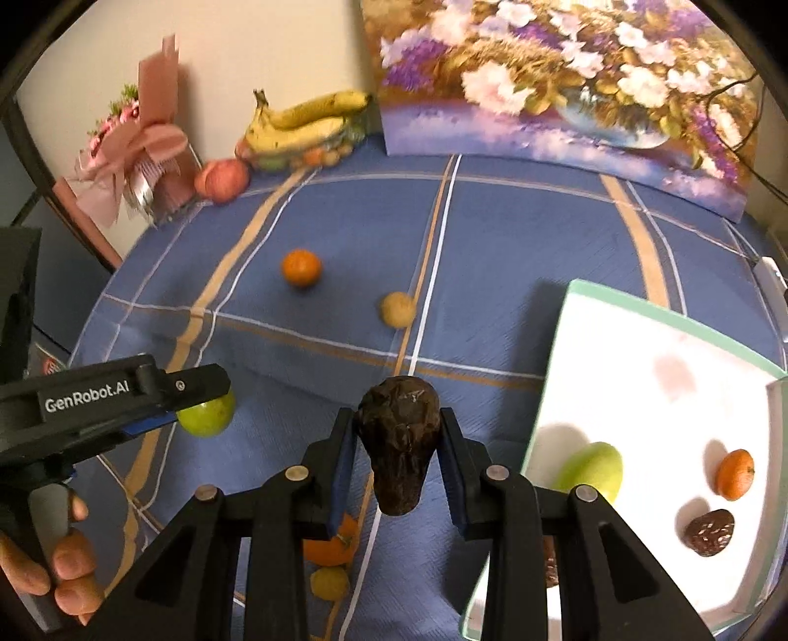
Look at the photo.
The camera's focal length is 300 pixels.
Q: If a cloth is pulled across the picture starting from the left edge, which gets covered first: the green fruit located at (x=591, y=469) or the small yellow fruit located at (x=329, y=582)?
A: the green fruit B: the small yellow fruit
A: B
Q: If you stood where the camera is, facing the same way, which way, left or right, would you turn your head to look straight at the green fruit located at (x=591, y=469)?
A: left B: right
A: B
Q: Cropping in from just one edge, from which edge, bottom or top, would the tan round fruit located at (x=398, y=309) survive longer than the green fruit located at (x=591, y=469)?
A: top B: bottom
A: B
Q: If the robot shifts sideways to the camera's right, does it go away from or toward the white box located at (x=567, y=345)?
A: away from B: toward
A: B
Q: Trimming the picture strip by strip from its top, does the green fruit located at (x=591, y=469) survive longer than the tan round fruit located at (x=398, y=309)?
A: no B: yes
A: B
